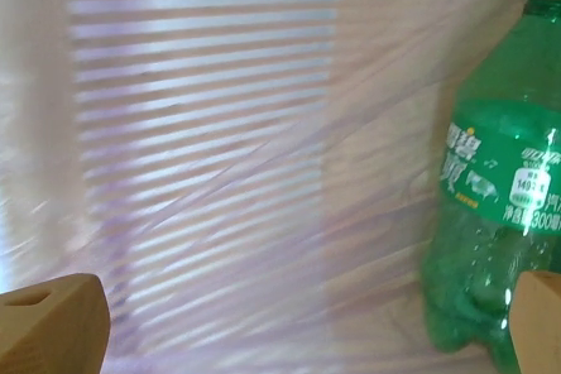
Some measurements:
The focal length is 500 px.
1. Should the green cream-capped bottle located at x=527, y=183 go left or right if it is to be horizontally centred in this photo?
left
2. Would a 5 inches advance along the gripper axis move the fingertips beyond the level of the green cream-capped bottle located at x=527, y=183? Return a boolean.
true
